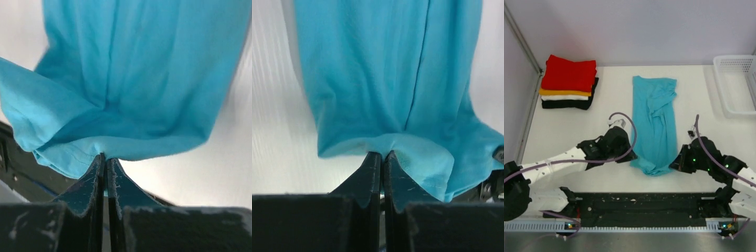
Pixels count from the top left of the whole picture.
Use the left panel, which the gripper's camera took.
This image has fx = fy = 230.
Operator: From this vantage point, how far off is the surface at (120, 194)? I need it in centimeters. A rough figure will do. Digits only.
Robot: 8
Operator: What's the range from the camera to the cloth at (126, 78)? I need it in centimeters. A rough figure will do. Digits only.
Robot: 22
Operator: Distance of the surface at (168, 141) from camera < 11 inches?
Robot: Yes.
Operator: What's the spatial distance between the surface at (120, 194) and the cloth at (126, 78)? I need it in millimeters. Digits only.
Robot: 151
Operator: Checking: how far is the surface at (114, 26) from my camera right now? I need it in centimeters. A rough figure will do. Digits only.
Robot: 21
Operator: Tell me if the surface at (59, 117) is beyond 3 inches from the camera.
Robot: Yes.
